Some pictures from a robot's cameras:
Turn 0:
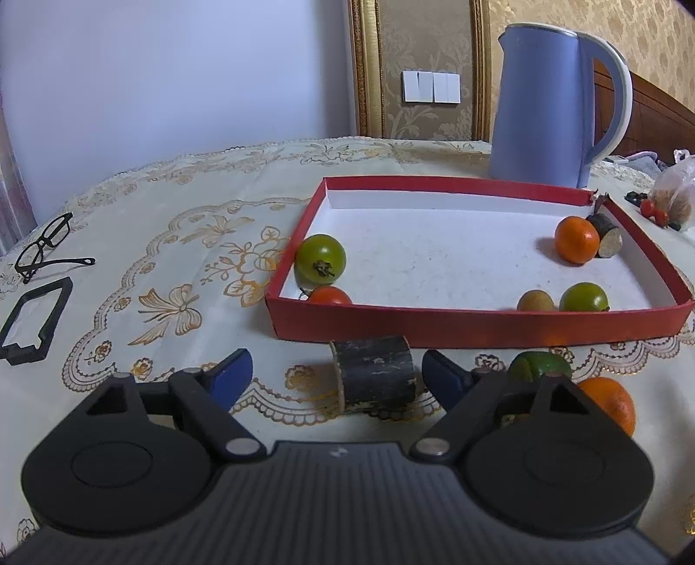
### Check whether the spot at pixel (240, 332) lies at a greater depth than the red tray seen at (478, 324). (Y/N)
Y

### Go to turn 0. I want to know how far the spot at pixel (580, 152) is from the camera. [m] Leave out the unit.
0.301

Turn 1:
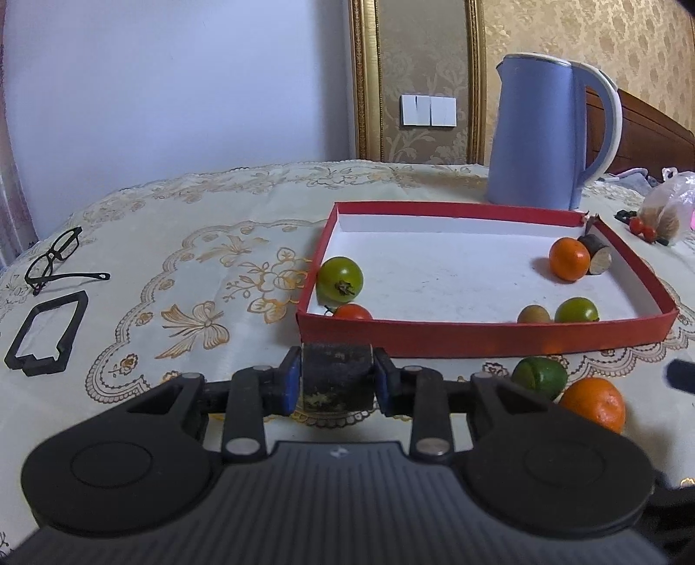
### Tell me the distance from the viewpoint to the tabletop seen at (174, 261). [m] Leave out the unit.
0.322

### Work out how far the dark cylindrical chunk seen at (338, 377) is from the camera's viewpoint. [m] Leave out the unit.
0.128

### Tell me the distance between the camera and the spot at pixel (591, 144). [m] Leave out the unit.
0.862

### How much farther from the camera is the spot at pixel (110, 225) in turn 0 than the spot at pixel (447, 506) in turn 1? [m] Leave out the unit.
0.326

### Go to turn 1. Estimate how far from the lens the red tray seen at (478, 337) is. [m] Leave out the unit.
0.179

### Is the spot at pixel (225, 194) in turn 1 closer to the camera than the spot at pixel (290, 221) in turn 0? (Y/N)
N

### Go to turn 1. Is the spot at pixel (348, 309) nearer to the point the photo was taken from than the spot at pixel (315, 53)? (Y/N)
Y

